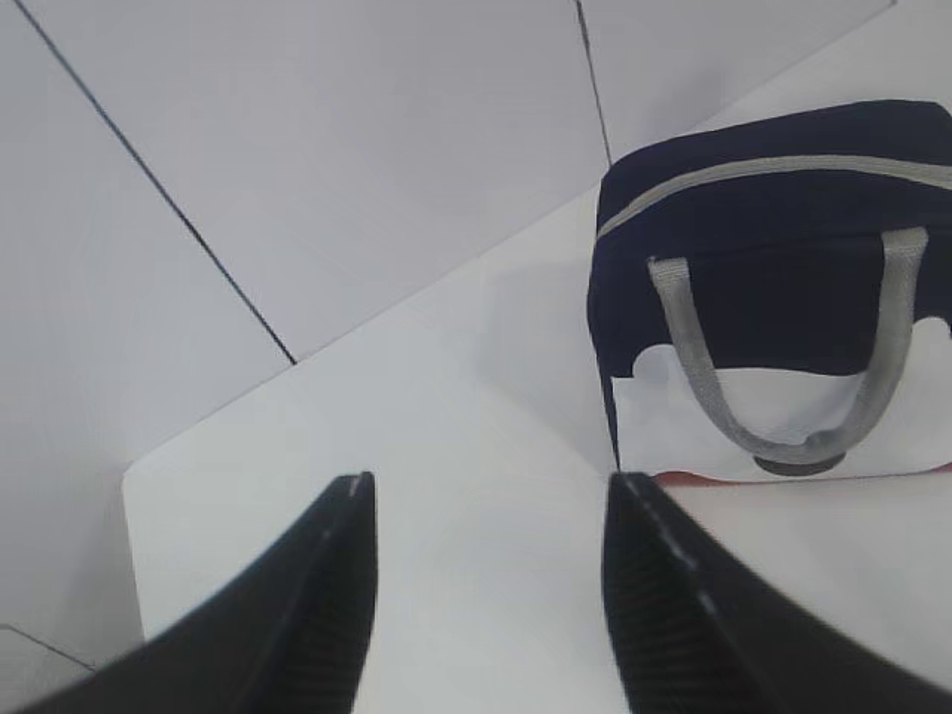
Report the horizontal and vertical correction that brings the gripper in line with the zipper near [933, 174]. Answer in centimeters. Answer in a sentence. -> You point straight at the zipper near [933, 174] after moving 22.7 cm to the right and 1.6 cm up.
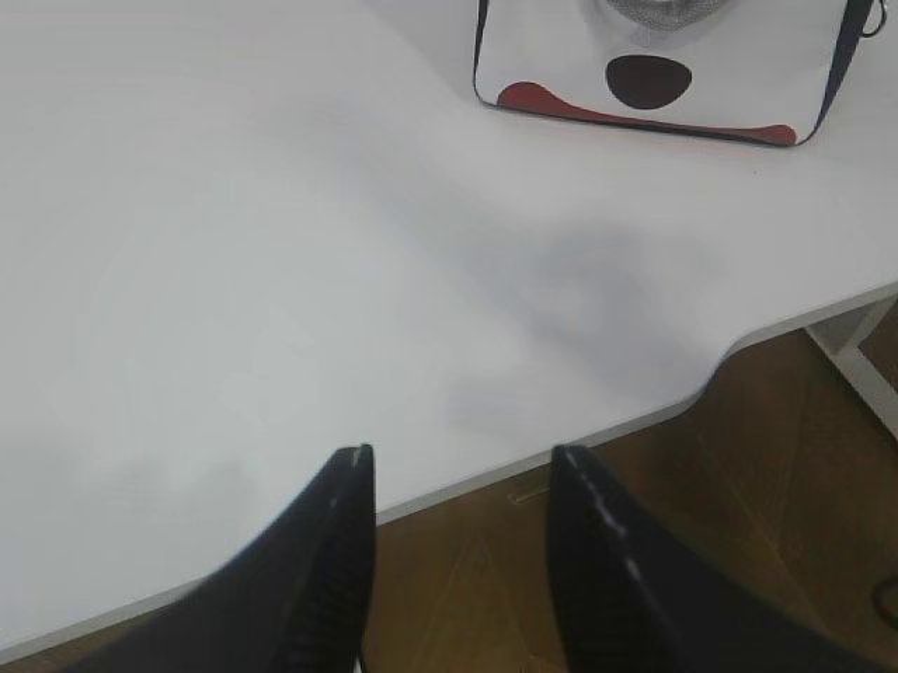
Report the horizontal and vertical correction that brings the gripper in line with the bag near [721, 69]. Answer in centimeters. Answer in a sentence. -> You point straight at the bag near [721, 69] after moving 16.5 cm to the right and 6.2 cm up.
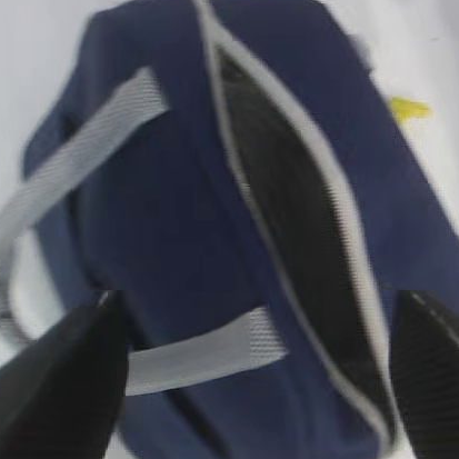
Report the horizontal and vertical correction that brings the gripper in line with the bag near [223, 176]. Answer in centimeters. Answer in a sentence. -> You point straight at the bag near [223, 176] after moving 1.3 cm to the left and 0.6 cm up.
